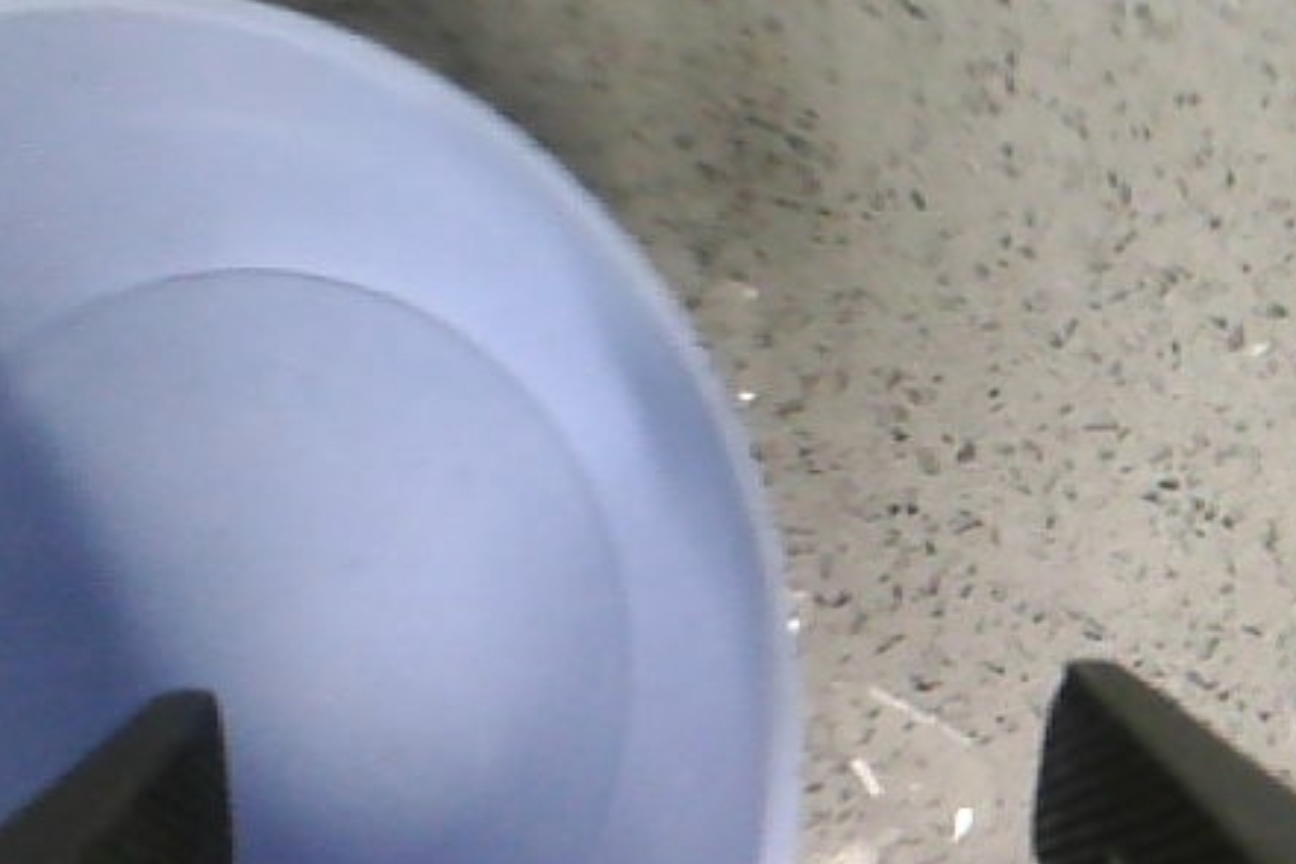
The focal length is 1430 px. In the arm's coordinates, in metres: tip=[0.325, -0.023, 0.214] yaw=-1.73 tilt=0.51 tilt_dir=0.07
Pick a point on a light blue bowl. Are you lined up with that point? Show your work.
Light blue bowl: at (151, 342)
Spot straight below the gripper: (696, 732)
Error right in the image ≈ -0.078 m
Error up in the image ≈ 0.052 m
Image right, in the arm's axes = (cos(yaw), sin(yaw)) = (cos(-1.73), sin(-1.73)) = (-0.159, -0.987)
Image up, in the arm's axes = (-sin(yaw), cos(yaw)) = (0.987, -0.159)
Move = error right · image right + error up · image up = -0.078 · (-0.159, -0.987) + 0.052 · (0.987, -0.159) = (0.064, 0.069) m
Target = tip + move = (0.325, -0.023) + (0.064, 0.069) = (0.389, 0.046) m
Distance to move = √(0.064² + 0.069²) = 0.094 m
Lined up (within 0.02 m)? 0.094 ≥ 0.02, so no
